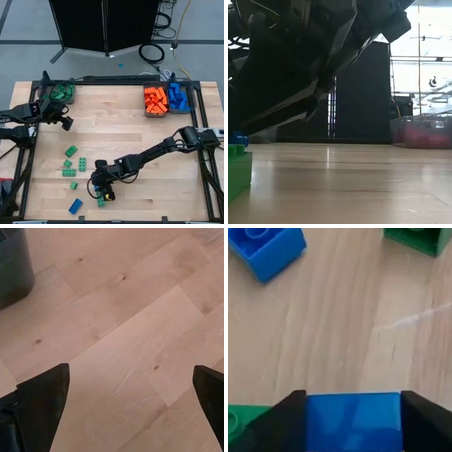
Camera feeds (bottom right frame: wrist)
Need depth of the small blue block @ x=353, y=425 from the camera. Round it. -> The camera is separated from the small blue block @ x=353, y=425 by 10 cm.
For this image, determine the depth of pixel x=288, y=333. Round it. -> Pixel x=288, y=333 has a depth from the camera of 15 cm.
Find the depth of pixel x=371, y=373. Round it. -> The depth of pixel x=371, y=373 is 14 cm.
How far apart, point to point, are pixel x=243, y=243 and the small blue block @ x=353, y=425? Round it. -> Pixel x=243, y=243 and the small blue block @ x=353, y=425 are 11 cm apart.
How far into the scene is pixel x=228, y=402, counting from the camera? Round it. -> From where the picture was taken, pixel x=228, y=402 is about 14 cm away.
What's the camera's distance to pixel x=395, y=434? Round it. -> Along the camera's viewing axis, pixel x=395, y=434 is 10 cm out.
